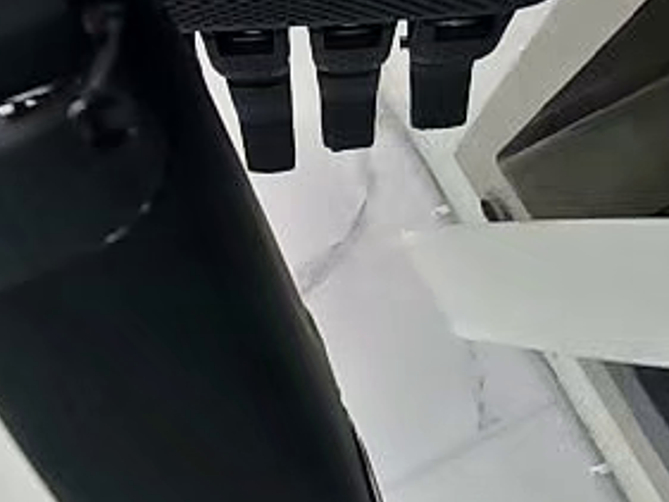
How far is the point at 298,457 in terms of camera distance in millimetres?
80

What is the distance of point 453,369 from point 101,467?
483mm

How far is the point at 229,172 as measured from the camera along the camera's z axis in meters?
0.069

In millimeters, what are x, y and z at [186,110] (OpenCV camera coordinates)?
(-14, -13, 64)

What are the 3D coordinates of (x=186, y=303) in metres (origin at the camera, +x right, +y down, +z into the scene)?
(-0.014, 0.005, 0.068)

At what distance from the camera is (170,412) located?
7.2 cm

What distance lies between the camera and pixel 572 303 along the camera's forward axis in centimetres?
18.9

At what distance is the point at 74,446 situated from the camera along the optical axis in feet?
0.233

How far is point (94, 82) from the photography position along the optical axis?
0.058 metres

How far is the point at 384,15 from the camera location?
0.077 m

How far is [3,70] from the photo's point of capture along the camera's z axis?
0.186 feet

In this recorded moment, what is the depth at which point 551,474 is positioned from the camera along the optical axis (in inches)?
20.96

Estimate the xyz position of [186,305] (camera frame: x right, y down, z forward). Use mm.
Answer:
(-14, 5, 68)

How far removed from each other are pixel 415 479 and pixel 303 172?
0.238 meters
